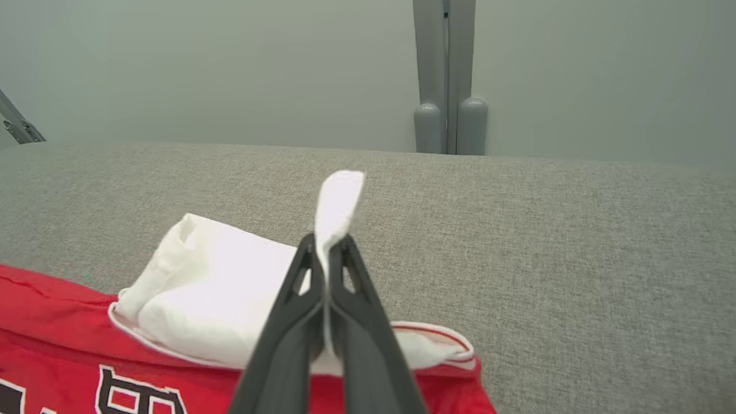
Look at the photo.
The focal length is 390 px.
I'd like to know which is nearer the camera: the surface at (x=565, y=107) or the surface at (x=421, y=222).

surface at (x=421, y=222)

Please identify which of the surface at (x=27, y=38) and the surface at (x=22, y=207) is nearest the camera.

surface at (x=22, y=207)

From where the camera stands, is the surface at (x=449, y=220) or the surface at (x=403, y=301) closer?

surface at (x=403, y=301)

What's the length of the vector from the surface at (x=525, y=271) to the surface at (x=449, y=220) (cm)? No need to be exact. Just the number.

5

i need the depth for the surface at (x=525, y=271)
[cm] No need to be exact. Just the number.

22

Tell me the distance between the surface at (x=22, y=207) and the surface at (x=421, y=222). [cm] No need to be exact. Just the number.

35

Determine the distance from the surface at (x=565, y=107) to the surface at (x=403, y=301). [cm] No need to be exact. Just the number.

39

